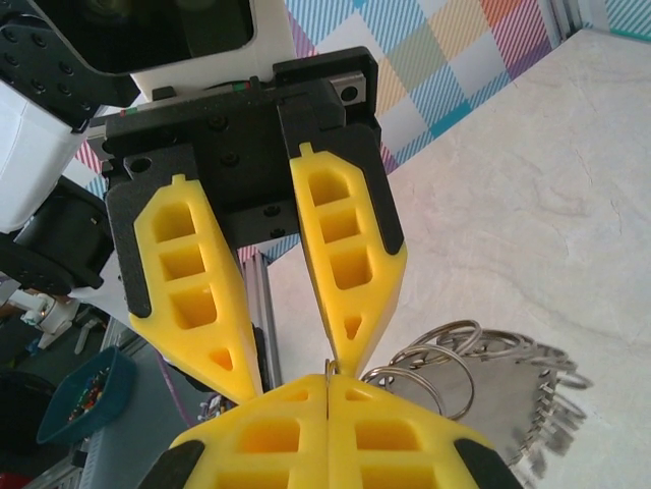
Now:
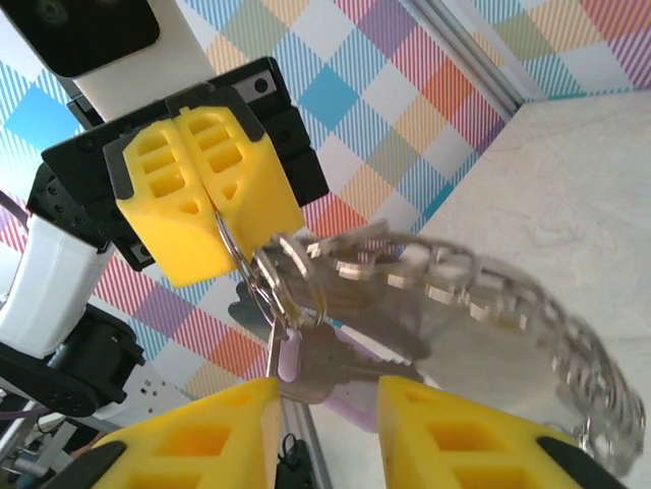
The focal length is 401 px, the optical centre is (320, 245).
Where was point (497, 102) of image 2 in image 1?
[552, 17]
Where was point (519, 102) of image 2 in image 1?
[576, 24]
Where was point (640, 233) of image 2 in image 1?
[649, 229]
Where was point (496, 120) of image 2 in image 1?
[542, 40]
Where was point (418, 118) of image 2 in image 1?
[459, 16]
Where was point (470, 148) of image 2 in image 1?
[502, 66]
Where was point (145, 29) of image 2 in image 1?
moved
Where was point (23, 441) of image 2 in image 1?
out of view
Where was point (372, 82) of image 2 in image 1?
out of view
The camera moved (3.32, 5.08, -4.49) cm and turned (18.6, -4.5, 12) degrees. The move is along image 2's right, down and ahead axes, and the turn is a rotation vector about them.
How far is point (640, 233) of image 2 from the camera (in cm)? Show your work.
In image 1: (649, 229)
Lens distortion: small
Corrected for the turn = (649, 229) rotated by (-18.6, 4.5, -12) degrees = (712, 286)
Disparity in x = 712 - 640 = 72 px
Pixels from centre = 712 - 320 = 392 px
Depth = (focal length * move right - pixels from centre * move ahead) / disparity = (401 * 3.32 - 392 * (-4.49)) / 72 = (1331.32 - (-1760.08)) / 72 = 3091.4 / 72 = 42.9 cm
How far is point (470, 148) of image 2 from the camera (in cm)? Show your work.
In image 1: (502, 66)
Lens distortion: small
Corrected for the turn = (502, 66) rotated by (-18.6, 4.5, -12) degrees = (495, 169)
Disparity in x = 495 - 470 = 25 px
Pixels from centre = 495 - 320 = 175 px
Depth = (focal length * move right - pixels from centre * move ahead) / disparity = (401 * 3.32 - 175 * (-4.49)) / 25 = (1331.32 - (-785.75)) / 25 = 2117.07 / 25 = 84.7 cm
